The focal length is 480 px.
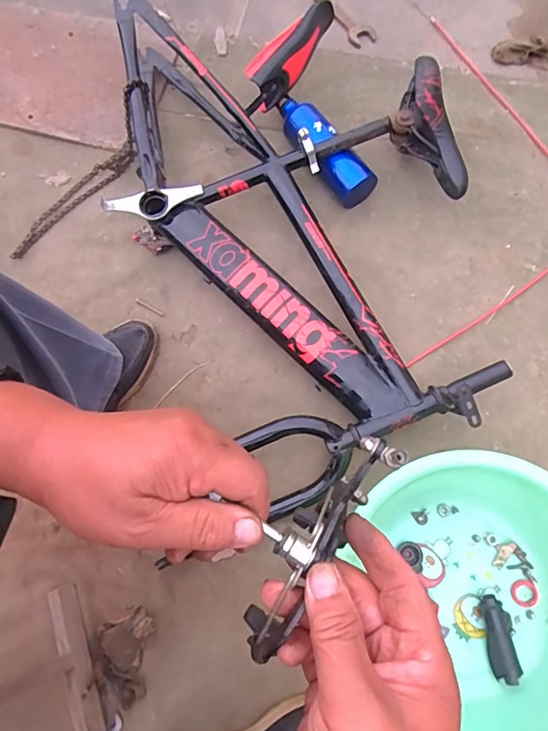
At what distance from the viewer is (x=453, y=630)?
0.671 meters

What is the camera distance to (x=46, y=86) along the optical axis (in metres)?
0.863

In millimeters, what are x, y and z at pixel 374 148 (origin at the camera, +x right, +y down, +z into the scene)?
(178, -387, 849)

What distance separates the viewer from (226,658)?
2.198 feet

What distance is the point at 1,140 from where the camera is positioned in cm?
85.5

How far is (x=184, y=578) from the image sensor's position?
2.267 feet

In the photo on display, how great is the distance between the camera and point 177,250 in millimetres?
800

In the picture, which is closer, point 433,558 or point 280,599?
point 280,599

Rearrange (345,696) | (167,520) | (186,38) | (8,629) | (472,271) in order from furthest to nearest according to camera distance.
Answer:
(186,38) → (472,271) → (8,629) → (167,520) → (345,696)

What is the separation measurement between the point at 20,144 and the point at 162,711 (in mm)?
939

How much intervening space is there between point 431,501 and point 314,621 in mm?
527

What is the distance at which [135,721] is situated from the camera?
643 mm

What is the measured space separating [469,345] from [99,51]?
0.859m

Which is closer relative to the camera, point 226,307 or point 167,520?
point 167,520

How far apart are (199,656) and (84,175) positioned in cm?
79.5

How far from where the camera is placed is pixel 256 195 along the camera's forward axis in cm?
83.1

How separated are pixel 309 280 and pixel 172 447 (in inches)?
23.59

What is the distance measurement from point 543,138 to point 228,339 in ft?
2.196

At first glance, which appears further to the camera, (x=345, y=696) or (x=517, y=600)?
(x=517, y=600)

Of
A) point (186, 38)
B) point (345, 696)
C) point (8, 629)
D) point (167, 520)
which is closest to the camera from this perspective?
point (345, 696)

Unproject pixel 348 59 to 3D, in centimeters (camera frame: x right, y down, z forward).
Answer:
(13.9, -56.7, 87.9)

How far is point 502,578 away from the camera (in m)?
0.685

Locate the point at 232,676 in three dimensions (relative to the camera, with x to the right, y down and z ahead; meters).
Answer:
(-0.056, 0.422, 0.662)
